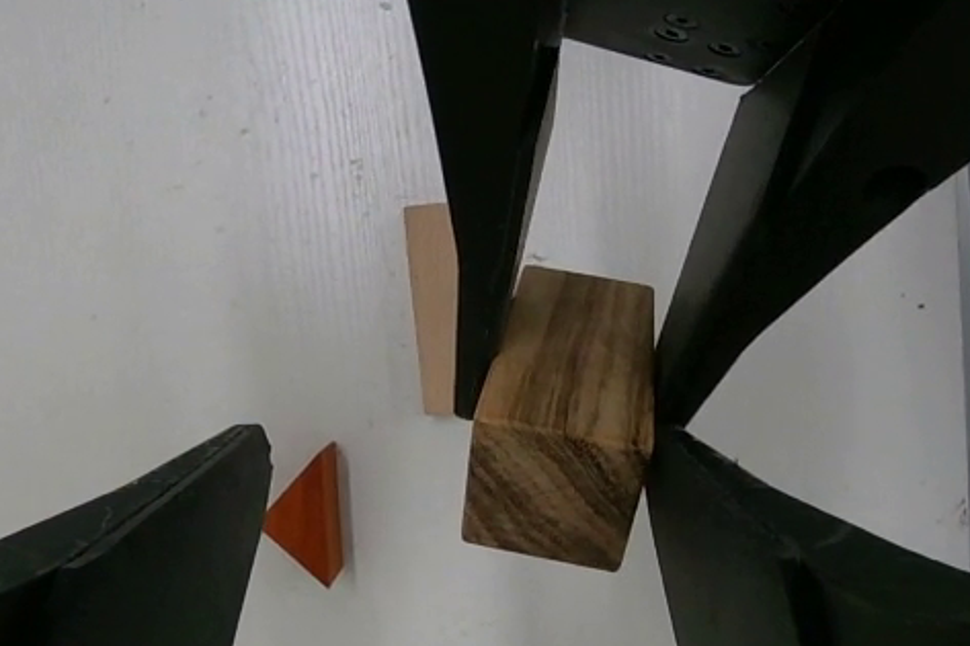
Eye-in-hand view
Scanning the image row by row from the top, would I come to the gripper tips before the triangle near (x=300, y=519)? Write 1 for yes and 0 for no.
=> 1
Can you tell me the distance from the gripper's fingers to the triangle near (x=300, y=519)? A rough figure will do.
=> 20 centimeters
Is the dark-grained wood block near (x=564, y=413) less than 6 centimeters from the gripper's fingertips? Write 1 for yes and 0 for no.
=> 1
